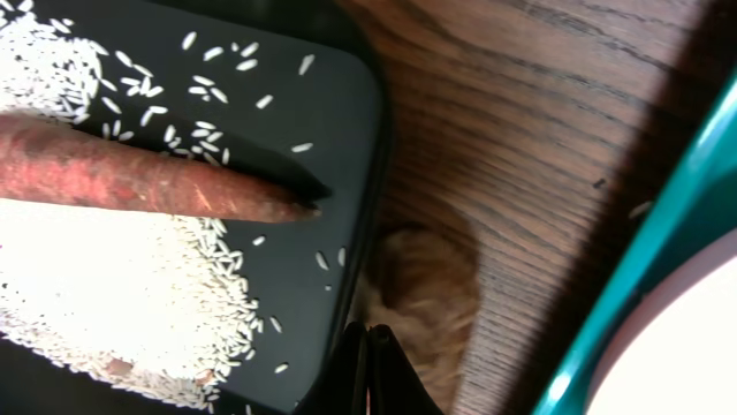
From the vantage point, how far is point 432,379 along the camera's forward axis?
133 mm

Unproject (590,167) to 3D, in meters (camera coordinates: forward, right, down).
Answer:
(0.102, 0.061, -0.011)

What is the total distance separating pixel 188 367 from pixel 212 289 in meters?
0.044

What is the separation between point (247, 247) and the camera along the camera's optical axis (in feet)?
0.443

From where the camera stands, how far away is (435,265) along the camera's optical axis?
4.72 inches

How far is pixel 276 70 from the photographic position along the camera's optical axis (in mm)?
113

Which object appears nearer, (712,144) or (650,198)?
(712,144)

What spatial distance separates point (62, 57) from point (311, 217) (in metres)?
0.101

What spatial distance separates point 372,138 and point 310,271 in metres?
0.052

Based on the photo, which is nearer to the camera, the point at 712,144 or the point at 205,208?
the point at 712,144

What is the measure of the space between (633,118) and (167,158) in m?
0.138

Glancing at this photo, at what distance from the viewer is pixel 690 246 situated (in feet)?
0.312

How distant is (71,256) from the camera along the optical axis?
0.153 metres

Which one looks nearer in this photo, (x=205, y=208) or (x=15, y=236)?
(x=205, y=208)

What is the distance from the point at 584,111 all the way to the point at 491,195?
33 mm

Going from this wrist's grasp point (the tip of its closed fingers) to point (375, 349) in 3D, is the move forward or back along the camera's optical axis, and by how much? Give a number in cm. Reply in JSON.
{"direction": "back", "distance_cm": 1.8}

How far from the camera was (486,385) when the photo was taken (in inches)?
5.29

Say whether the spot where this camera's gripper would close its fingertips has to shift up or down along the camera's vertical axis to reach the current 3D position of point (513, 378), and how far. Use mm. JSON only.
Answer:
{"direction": "down", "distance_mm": 26}

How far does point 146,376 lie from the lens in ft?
0.548

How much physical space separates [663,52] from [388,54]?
68mm

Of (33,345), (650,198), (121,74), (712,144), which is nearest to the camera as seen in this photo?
(712,144)

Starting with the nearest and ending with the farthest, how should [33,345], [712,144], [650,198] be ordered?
[712,144]
[650,198]
[33,345]

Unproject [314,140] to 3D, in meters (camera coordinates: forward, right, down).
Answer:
(0.117, -0.017, -0.021)

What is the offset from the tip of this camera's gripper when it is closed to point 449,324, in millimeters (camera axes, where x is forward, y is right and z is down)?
(30, 27, 5)

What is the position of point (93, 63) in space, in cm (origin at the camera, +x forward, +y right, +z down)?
(12.4, -9.3, -4.9)

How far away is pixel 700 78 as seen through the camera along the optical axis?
0.295 ft

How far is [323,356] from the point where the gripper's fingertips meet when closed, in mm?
56
